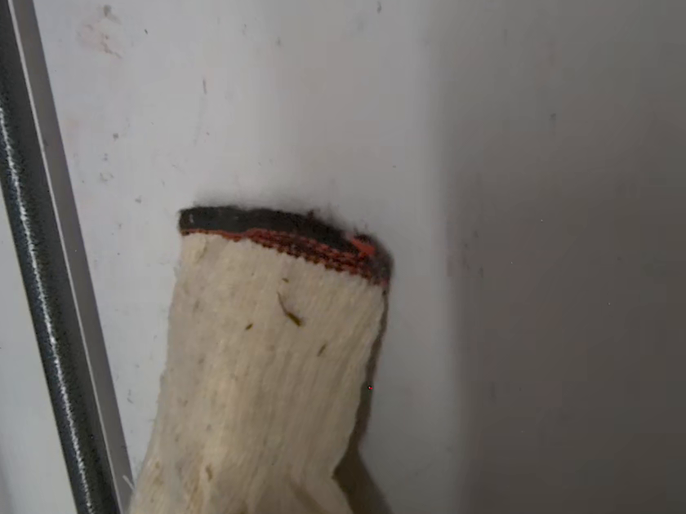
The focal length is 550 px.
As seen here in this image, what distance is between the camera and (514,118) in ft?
0.306

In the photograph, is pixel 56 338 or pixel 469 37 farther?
pixel 56 338

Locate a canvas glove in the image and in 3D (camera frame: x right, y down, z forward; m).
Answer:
(274, 391), at (-0.013, 0.025, 0.112)

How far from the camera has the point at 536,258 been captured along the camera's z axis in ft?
0.314

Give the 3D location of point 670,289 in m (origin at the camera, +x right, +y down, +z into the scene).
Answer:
(0.051, 0.005, 0.083)

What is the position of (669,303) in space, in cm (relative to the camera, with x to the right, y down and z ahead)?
(5.2, 0.7, 8.4)

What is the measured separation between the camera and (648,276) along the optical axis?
0.085 m

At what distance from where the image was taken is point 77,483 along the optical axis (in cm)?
19.9

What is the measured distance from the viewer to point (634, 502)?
0.093 metres

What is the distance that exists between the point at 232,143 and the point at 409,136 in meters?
0.052

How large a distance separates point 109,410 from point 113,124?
9.7 cm

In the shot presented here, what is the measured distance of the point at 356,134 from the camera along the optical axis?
0.115 meters

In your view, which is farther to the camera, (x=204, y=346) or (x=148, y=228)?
(x=148, y=228)

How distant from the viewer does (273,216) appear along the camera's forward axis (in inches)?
5.17

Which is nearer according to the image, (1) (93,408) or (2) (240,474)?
(2) (240,474)

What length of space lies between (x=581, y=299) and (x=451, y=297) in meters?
0.025

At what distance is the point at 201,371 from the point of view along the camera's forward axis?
0.398ft

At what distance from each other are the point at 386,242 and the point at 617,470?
5.9 cm
